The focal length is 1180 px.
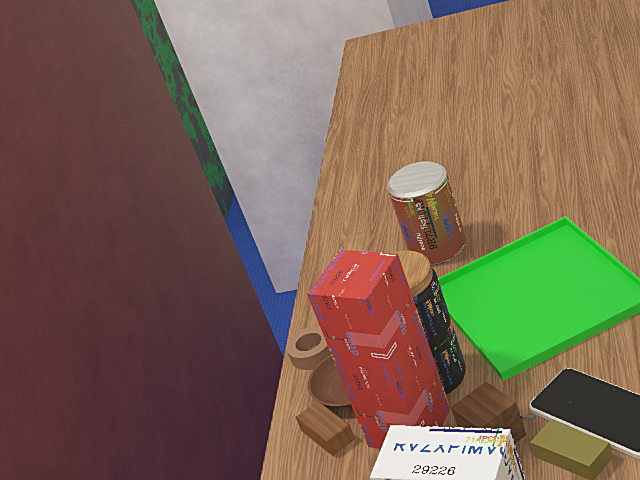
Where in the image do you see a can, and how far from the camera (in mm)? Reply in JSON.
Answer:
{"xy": [427, 211], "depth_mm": 1410}

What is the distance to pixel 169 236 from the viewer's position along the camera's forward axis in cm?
206.3

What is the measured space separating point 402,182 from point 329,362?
24.0 centimetres

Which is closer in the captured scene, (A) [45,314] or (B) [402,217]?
(B) [402,217]

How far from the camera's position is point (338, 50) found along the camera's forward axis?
2550 millimetres

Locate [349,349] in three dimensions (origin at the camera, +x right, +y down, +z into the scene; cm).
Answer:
(2.9, 10.6, 114.6)

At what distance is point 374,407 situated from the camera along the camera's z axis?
3.889 ft

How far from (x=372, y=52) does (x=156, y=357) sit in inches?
24.66

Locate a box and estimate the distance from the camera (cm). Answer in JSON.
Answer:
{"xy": [378, 343], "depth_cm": 111.9}

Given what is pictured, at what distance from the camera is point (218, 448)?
82.42 inches

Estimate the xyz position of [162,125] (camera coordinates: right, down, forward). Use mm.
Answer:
(-284, -206, 2131)

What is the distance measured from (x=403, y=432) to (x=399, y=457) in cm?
3.2

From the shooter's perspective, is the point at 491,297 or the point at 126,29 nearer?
the point at 491,297

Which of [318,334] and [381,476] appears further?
[318,334]

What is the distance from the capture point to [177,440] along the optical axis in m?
1.93

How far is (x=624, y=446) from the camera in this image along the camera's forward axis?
111.6 centimetres

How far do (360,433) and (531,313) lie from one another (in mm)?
239

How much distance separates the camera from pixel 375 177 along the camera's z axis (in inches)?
65.84

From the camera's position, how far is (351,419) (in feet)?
4.19
